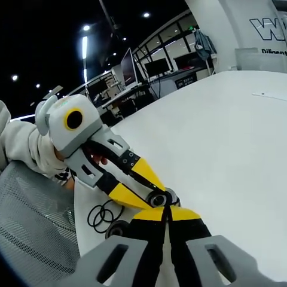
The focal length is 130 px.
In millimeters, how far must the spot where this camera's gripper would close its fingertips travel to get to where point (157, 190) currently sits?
22

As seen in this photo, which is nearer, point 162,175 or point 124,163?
point 124,163

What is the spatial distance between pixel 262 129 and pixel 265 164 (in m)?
0.087

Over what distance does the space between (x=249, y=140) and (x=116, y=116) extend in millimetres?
4221

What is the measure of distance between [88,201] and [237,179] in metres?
0.256

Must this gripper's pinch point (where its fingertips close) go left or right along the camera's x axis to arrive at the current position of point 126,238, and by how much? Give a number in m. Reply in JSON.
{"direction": "left", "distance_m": 0.034}

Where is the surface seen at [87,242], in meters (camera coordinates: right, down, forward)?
(-0.093, 0.147, 0.135)

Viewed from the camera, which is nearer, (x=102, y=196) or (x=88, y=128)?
(x=88, y=128)

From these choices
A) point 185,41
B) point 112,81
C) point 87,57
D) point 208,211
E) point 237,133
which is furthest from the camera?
point 112,81

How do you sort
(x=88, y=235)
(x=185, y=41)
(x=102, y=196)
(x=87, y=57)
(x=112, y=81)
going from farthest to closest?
(x=112, y=81)
(x=87, y=57)
(x=185, y=41)
(x=102, y=196)
(x=88, y=235)

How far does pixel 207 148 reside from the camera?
0.187m

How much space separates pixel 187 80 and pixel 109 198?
2.331m

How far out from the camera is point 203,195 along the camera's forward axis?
0.127 meters

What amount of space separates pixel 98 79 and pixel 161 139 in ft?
18.908

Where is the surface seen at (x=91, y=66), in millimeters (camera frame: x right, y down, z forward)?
(-2201, -3085, 4129)

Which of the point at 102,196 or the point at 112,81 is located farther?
the point at 112,81

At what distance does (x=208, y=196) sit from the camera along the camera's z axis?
122 mm

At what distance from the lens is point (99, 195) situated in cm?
21.9

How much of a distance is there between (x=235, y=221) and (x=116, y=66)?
5997mm

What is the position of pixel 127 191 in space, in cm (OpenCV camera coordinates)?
(-1.8, 5.2, 13.1)

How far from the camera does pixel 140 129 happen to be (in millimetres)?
386

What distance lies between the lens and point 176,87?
1.996m

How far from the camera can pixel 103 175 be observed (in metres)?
0.140

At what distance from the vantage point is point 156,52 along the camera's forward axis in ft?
12.811

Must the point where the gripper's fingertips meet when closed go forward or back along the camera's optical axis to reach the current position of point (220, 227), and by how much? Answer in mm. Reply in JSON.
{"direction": "back", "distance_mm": 36}

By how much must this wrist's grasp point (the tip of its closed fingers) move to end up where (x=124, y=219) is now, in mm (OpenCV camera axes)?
(-51, 37, 29)

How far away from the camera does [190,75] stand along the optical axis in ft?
6.404
